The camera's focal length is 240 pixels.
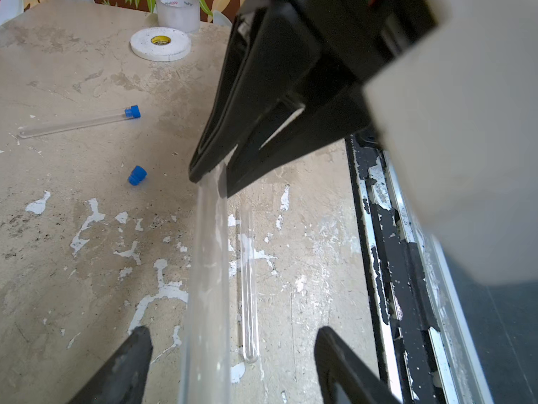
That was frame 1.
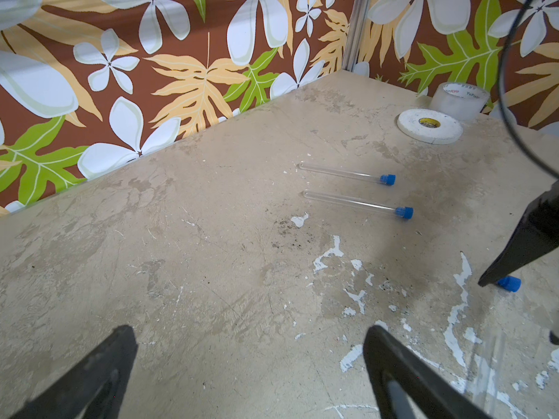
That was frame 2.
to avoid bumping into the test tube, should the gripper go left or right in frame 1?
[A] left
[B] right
B
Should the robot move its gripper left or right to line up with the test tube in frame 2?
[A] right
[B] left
A
